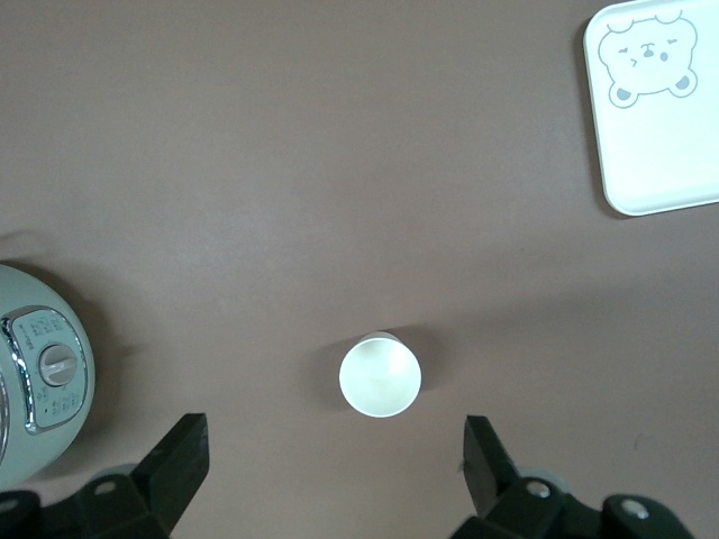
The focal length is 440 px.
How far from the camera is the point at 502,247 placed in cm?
48.3

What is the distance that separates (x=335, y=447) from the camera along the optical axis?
505 mm

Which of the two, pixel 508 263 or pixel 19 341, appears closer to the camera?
pixel 19 341

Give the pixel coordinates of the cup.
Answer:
(381, 375)

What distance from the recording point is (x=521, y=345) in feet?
1.606

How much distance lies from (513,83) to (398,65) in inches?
5.00

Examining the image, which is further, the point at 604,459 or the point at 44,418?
the point at 604,459

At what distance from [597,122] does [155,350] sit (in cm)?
55.5

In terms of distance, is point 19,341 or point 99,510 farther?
point 19,341

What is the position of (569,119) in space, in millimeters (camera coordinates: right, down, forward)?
(224, -168, 470)

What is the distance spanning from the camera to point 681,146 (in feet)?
1.527

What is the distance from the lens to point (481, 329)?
0.490m

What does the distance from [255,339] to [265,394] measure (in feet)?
0.215

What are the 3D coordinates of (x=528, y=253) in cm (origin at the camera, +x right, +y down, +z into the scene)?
(18.4, -2.4, 48.2)

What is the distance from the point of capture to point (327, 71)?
0.475 m

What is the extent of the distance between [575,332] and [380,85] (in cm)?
35.0

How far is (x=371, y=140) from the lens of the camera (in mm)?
479

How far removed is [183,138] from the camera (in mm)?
485
